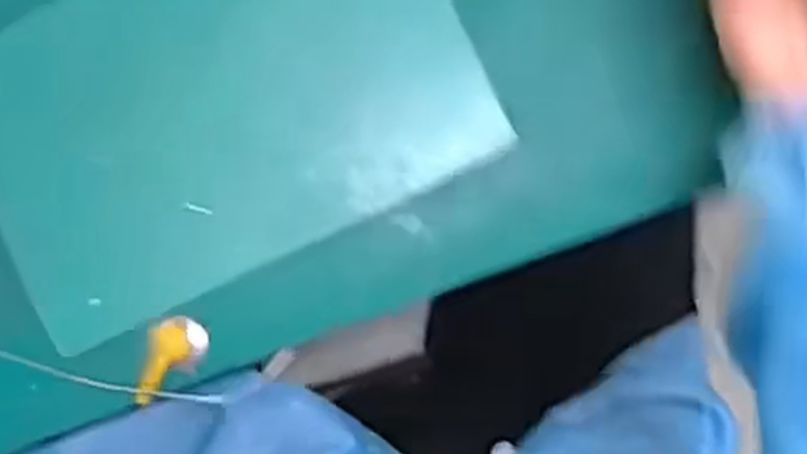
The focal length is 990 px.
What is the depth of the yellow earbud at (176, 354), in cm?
43.9
